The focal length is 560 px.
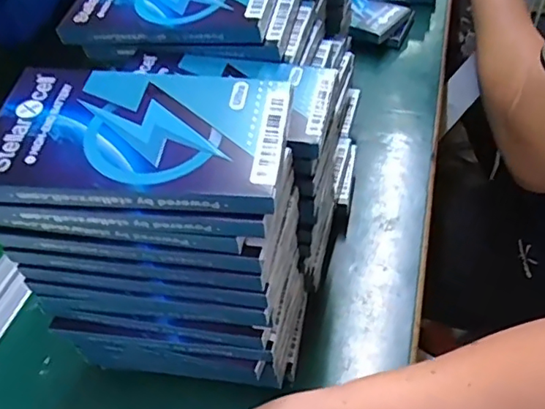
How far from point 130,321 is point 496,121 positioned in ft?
1.133

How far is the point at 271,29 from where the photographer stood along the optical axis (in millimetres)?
374

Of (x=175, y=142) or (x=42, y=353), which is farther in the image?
(x=42, y=353)

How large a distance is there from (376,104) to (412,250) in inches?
8.28

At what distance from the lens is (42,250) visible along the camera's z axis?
29.4cm

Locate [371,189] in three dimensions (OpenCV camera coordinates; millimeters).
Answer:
(91, -13, 504)

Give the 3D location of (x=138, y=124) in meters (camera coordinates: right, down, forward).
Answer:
(-0.060, -0.036, 0.270)

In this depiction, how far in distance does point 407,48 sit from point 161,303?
0.478m

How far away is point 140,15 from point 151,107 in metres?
0.132

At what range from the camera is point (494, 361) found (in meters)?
0.299

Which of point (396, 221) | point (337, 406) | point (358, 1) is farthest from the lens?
point (358, 1)

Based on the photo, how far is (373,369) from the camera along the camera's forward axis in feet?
1.238

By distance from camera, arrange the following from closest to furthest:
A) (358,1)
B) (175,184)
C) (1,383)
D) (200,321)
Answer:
(175,184) < (200,321) < (1,383) < (358,1)

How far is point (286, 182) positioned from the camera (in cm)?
31.4

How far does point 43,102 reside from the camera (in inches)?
11.18

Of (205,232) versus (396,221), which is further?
(396,221)

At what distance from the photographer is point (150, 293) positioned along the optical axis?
0.302 m

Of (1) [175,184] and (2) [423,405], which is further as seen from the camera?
(2) [423,405]

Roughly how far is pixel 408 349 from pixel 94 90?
0.847 feet

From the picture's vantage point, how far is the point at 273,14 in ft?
1.258

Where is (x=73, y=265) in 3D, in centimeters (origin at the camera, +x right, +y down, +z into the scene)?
(-9.9, 3.2, 29.8)

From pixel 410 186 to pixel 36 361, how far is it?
0.324 m

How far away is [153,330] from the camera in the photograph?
32.6 centimetres
